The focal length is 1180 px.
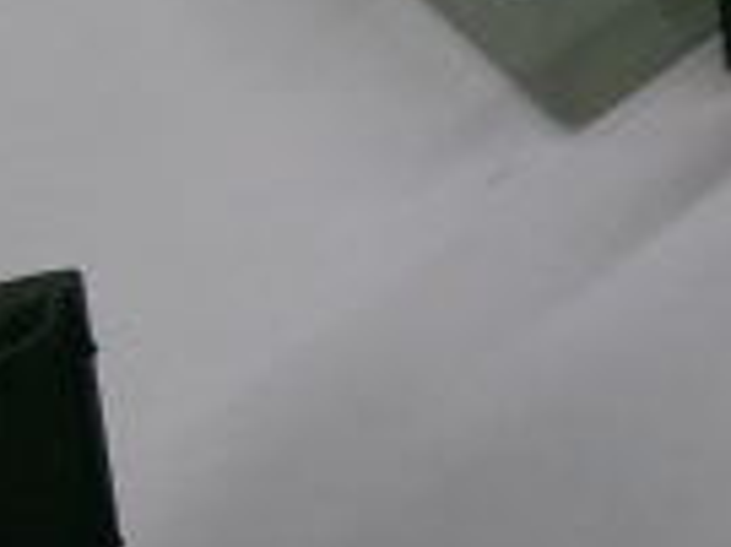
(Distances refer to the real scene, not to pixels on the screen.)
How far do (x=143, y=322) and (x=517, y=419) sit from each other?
0.06 m

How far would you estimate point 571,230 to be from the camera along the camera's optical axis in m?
0.17

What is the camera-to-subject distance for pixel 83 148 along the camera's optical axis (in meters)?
0.20

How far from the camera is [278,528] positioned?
0.15m

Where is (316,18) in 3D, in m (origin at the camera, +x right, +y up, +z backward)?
(-0.007, 0.042, -0.199)

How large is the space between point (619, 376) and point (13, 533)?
0.09 metres

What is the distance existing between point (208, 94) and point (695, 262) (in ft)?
0.27

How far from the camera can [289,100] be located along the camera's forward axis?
7.52 inches

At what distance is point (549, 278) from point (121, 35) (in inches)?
3.47

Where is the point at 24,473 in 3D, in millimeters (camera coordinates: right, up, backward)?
(-22, -14, -84)

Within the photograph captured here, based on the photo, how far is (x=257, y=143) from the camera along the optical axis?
0.19m

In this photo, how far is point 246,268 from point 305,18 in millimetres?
48

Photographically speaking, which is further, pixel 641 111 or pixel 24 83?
pixel 24 83

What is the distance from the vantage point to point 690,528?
139 millimetres

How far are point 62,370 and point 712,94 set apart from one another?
11.5 centimetres

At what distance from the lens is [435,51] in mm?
189

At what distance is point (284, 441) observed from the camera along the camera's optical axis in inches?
6.27

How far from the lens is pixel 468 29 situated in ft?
0.60

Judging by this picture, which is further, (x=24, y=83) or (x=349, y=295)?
(x=24, y=83)

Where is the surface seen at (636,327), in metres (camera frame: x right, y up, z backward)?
(0.037, -0.007, -0.155)
